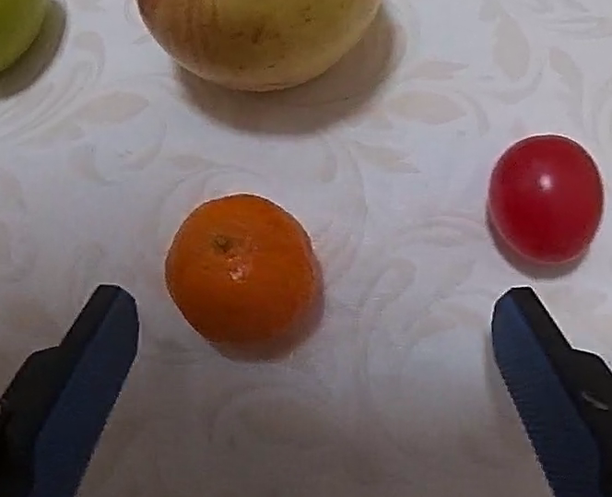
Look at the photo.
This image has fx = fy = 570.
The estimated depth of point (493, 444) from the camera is 13.2 cm.
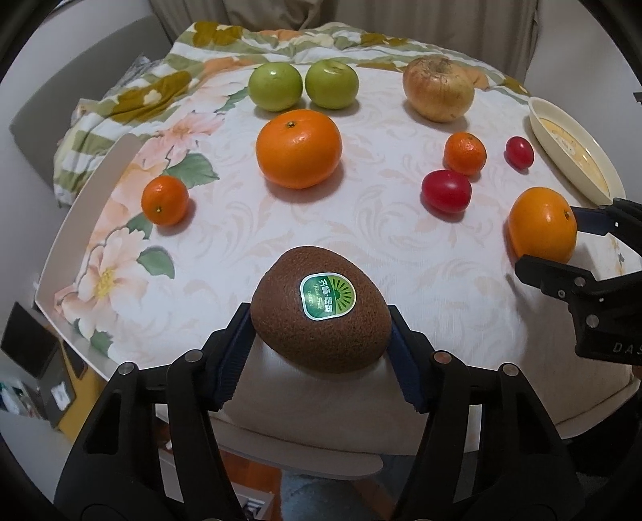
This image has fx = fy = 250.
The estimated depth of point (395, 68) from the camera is 58.0 cm.
